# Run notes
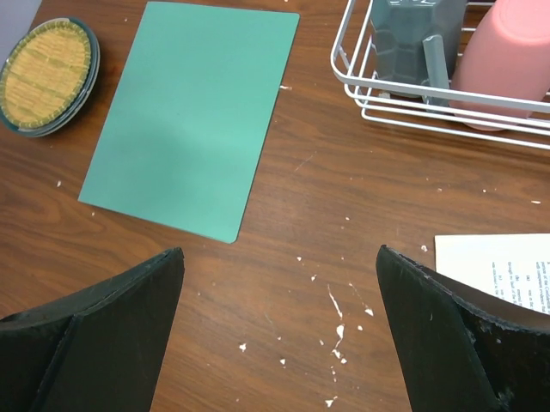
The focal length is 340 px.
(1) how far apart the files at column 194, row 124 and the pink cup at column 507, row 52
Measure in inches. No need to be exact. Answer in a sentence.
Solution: The estimated distance from the pink cup at column 507, row 52 to the files at column 194, row 124 is 14 inches.
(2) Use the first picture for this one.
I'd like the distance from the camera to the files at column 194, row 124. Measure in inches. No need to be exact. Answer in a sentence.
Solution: In camera coordinates, the files at column 194, row 124 have a depth of 18 inches.
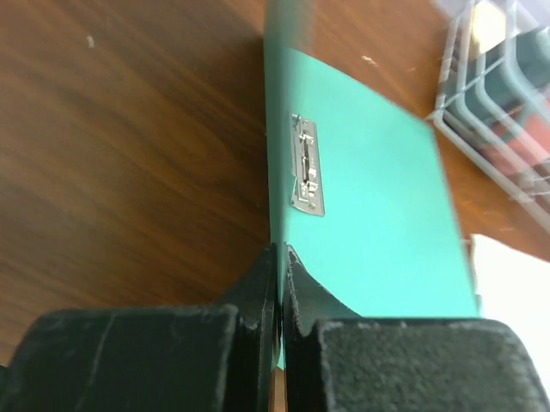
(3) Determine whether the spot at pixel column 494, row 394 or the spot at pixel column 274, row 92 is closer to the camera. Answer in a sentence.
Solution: Comparing the spot at pixel column 494, row 394 and the spot at pixel column 274, row 92, the smaller distance from the camera belongs to the spot at pixel column 494, row 394.
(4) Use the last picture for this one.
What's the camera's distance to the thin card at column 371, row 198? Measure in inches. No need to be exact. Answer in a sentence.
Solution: The camera sees the thin card at column 371, row 198 at a depth of 13 inches.
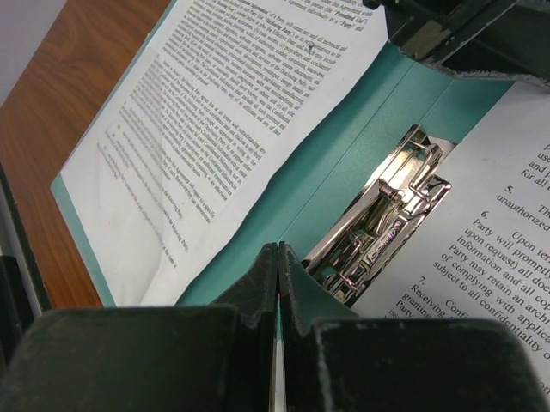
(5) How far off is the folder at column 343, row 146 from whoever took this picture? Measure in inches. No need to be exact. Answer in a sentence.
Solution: The distance from the camera to the folder at column 343, row 146 comes out to 7 inches.
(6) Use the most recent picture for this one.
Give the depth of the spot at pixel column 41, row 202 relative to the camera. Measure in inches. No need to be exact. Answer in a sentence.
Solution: Along the camera's viewing axis, the spot at pixel column 41, row 202 is 13 inches out.
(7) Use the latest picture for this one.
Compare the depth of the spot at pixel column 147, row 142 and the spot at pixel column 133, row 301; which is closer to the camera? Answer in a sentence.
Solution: From the camera's viewpoint, the closer of the spot at pixel column 147, row 142 and the spot at pixel column 133, row 301 is the spot at pixel column 133, row 301.
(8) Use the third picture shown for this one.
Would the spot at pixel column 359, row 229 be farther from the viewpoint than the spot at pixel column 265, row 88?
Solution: no
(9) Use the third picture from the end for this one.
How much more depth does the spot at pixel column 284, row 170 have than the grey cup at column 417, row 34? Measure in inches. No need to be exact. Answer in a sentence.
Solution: The offset in depth of the spot at pixel column 284, row 170 relative to the grey cup at column 417, row 34 is 5 inches.
